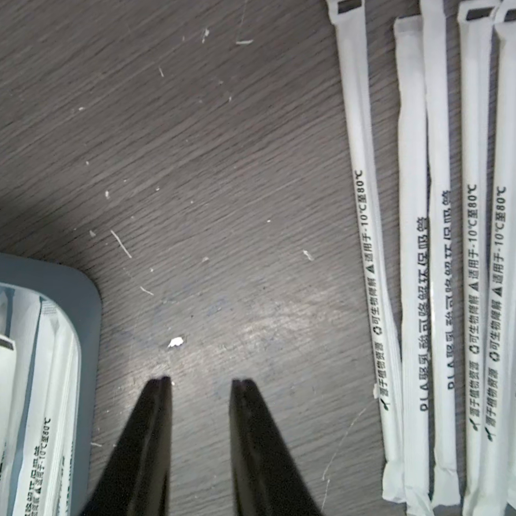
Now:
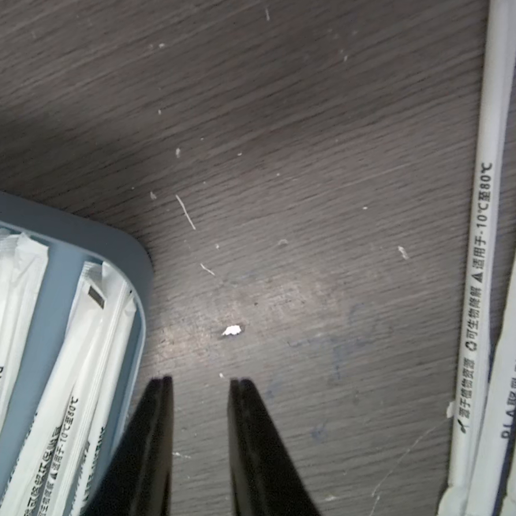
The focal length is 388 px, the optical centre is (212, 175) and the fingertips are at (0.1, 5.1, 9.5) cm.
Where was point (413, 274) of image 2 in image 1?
[320, 273]
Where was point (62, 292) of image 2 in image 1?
[26, 326]
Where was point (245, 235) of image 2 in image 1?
[173, 257]
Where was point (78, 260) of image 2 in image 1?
[36, 296]
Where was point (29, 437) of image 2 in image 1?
[14, 459]
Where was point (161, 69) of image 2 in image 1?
[83, 128]
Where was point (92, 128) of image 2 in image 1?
[35, 183]
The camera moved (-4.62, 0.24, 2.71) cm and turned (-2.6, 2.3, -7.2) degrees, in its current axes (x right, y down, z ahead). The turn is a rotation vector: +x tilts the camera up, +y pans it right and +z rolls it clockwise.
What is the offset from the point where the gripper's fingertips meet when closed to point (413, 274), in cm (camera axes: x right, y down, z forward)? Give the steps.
In image 1: (320, 273)
Lens distortion: small
Corrected for the turn = (320, 273) rotated by (2.6, -2.3, 7.2) degrees = (291, 265)
Shift in x = 291 - 413 = -122 px
Pixels from centre = 291 - 212 = 79 px
Depth = (focal length · move right - pixels from centre · move ahead) / shift = (388 · (-4.62) - 79 · 2.71) / (-122) = (-1792.56 - 214.09) / (-122) = -2006.65 / (-122) = 16.4 cm
Right of the camera ≈ 8.5 cm
Down from the camera ≈ 3.9 cm
Offset = (right, down, depth) - fingertips = (8.5, 3.9, 16.4) - (0.1, 5.1, 9.5) = (8.4, -1.2, 6.9) cm
Between the fingers? no
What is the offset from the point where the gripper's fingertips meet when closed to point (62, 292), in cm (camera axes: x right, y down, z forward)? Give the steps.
In image 1: (26, 326)
Lens distortion: small
Corrected for the turn = (26, 326) rotated by (2.6, -2.3, 7.2) degrees = (-7, 284)
Shift in x = -7 - 62 = -69 px
Pixels from centre = -7 - 212 = -219 px
Depth = (focal length · move right - pixels from centre · move ahead) / shift = (388 · (-4.62) - (-219) · 2.71) / (-69) = (-1792.56 - (-593.49)) / (-69) = -1199.07 / (-69) = 17.4 cm
Right of the camera ≈ -6.8 cm
Down from the camera ≈ 4.9 cm
Offset = (right, down, depth) - fingertips = (-6.8, 4.9, 17.4) - (0.1, 5.1, 9.5) = (-6.9, -0.2, 7.9) cm
Between the fingers? no
